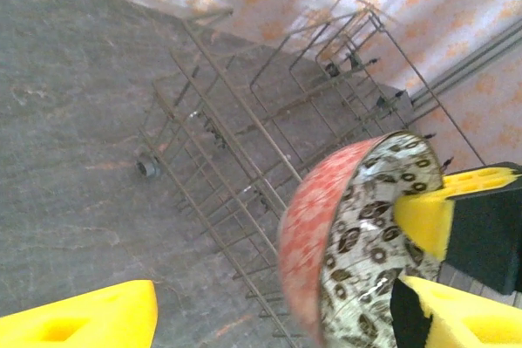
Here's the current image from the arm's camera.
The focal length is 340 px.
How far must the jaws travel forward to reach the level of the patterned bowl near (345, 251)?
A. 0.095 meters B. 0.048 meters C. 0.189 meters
A. 0.095 meters
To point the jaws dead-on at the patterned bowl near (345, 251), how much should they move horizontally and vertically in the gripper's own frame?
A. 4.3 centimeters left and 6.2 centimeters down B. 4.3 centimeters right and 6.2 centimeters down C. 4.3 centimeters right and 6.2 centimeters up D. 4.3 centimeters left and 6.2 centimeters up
B. 4.3 centimeters right and 6.2 centimeters down
